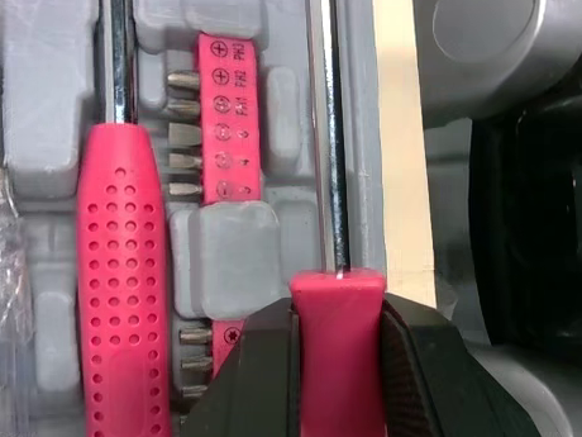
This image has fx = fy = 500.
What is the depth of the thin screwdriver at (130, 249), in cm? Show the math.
Real span ≈ 2.1 cm
Edges: (77, 251), (165, 249)
Span in pixels = √((165 − 77)² + (251 − 249)²) = 88 px
Distance from the camera = focal length × real span ÷ span in pixels = 500 × 2.1 ÷ 88 = 11.9 cm
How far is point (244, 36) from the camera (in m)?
0.137
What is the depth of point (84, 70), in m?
0.125
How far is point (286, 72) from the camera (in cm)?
14.2
